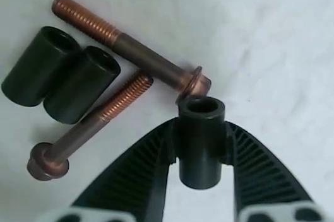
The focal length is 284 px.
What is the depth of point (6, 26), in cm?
12.7
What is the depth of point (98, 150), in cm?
14.9
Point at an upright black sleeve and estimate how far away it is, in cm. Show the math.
Position in the image: (201, 145)
Edges: (196, 188), (205, 97)
Span in pixels = sqrt((205 - 196)^2 + (188 - 97)^2) = 91 px
True span ≈ 4.0 cm
Distance = focal length * true span / span in pixels = 284 * 4.0 / 91 = 12.5 cm
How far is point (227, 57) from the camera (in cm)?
13.4
